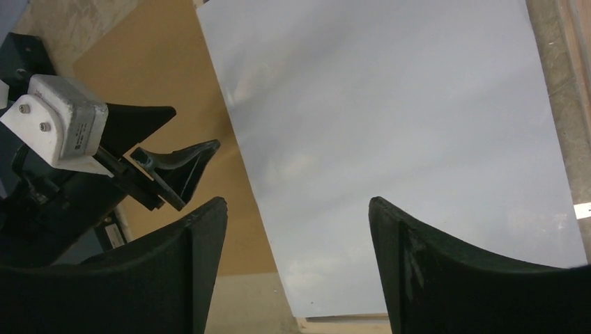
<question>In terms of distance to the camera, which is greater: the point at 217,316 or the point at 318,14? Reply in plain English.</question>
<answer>The point at 217,316 is more distant.</answer>
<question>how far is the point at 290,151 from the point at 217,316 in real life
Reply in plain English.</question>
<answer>Best guess: 30.5 cm.</answer>
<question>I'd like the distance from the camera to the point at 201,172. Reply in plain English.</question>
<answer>32.9 cm from the camera.</answer>
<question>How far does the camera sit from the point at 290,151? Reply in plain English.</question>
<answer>About 35.5 cm from the camera.</answer>
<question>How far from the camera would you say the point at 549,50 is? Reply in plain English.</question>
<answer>Close to 23.0 cm.</answer>
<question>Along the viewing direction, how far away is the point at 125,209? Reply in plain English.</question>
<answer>It's roughly 53.2 cm from the lens.</answer>
